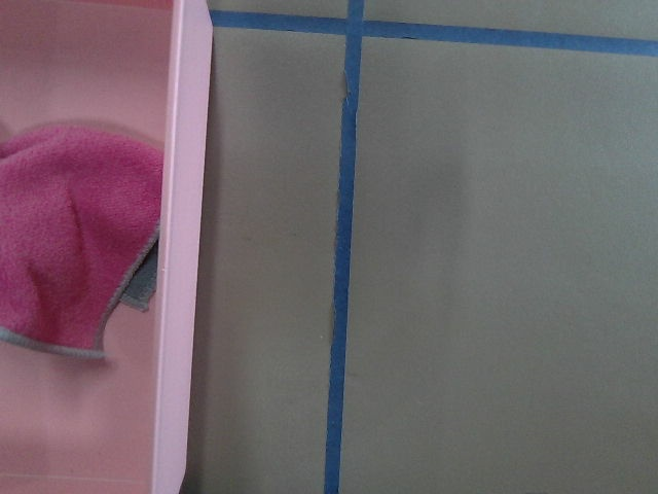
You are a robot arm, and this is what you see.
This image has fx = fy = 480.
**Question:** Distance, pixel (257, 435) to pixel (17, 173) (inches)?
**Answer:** I get 8.4 in.

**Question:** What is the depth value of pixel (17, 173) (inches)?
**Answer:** Estimated at 10.2 in.

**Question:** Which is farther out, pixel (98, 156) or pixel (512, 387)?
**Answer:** pixel (512, 387)

